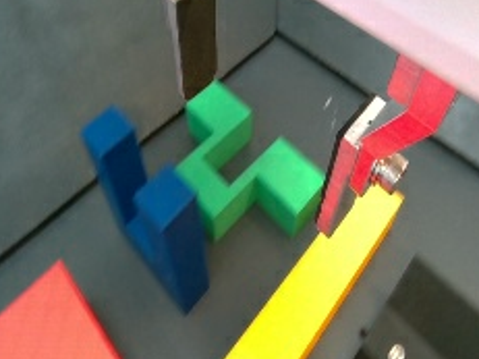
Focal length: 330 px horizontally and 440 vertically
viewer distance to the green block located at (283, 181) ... 0.305 metres
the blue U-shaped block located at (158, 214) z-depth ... 0.203 metres
